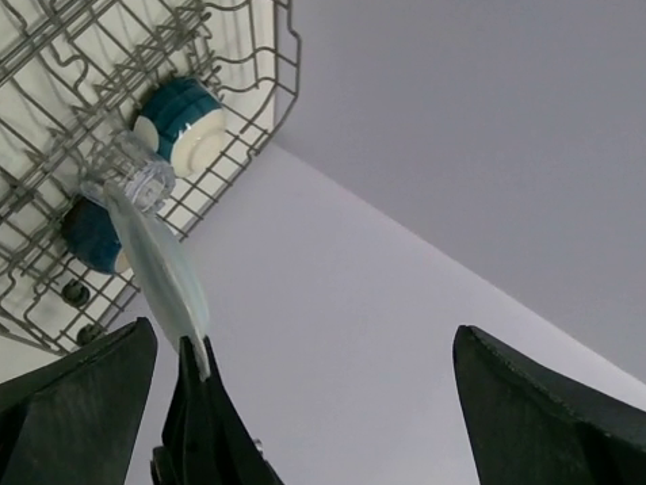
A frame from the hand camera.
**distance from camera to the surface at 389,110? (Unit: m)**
about 0.741 m

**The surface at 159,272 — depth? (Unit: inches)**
about 13.6 in

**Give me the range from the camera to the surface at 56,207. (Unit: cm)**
about 55.0 cm

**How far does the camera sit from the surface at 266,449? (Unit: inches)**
about 30.8 in

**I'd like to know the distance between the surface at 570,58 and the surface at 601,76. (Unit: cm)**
about 3.4 cm

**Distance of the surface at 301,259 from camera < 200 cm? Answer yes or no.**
yes

